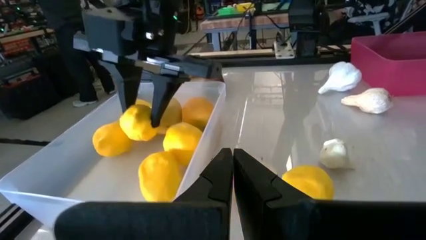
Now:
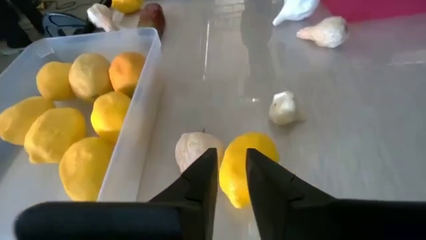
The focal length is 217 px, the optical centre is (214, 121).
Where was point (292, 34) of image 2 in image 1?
[337, 101]
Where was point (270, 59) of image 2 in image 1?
[317, 118]
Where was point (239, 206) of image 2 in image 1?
hidden
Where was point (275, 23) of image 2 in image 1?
[320, 92]
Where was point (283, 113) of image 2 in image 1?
[334, 156]
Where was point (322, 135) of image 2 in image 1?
[374, 182]
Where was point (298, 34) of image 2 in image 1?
[343, 101]
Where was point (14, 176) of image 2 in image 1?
[91, 180]
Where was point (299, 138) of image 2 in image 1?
[351, 182]
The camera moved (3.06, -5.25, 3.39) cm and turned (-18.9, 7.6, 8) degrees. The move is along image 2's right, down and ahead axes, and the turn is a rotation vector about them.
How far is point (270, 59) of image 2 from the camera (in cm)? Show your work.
Same point in image 1: (317, 118)
Lens distortion: small
Corrected for the turn = (317, 118) rotated by (18.9, -7.6, -8) degrees = (283, 33)
Parallax in y = 33 − 59 = -26 px
Pixels from centre = 33 − 121 = -88 px
Depth = (focal length × move down − pixels from centre × move ahead) ÷ parallax = (217 × (-5.25) − (-88) × 3.39) ÷ (-26) = (-1139.25 − (-298.32)) ÷ (-26) = -840.93 ÷ (-26) = 32.3 cm
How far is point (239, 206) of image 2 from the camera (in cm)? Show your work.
Same point in image 1: hidden, so can't triangulate
Depth ≈ 17.1 cm
